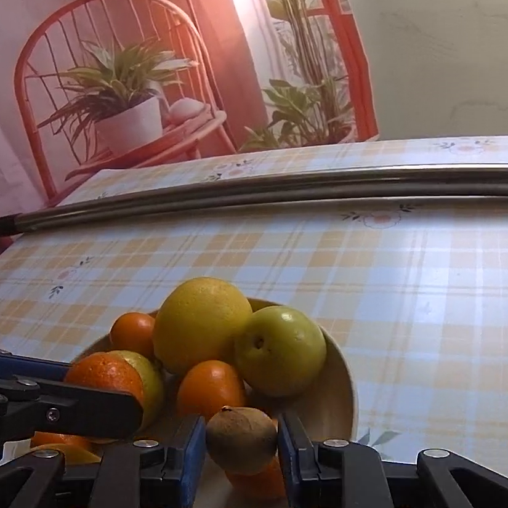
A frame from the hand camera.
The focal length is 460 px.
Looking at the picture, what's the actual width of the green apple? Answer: 4.4 cm
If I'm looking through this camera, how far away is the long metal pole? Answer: 32.8 cm from the camera.
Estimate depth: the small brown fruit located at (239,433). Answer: Depth: 13.1 cm.
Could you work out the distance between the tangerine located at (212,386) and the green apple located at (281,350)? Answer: About 3.8 cm.
